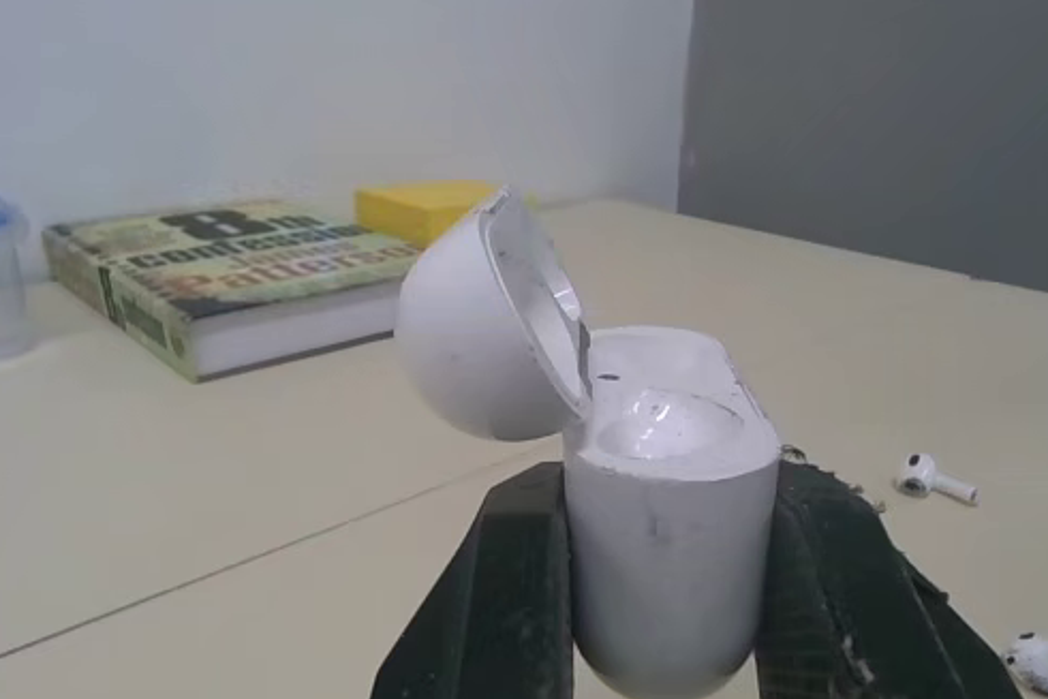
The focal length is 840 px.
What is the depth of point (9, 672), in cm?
21.8
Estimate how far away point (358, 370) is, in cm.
41.7
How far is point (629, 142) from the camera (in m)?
0.864
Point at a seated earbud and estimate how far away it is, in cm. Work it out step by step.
Pixel: (918, 477)
Edge pixels: (904, 468), (975, 503)
Apparent span = √((975 − 904)² + (503 − 468)²) = 79 px
Physical span ≈ 2.9 cm
Distance = focal length × physical span ÷ apparent span = 840 × 2.9 ÷ 79 = 30.8 cm
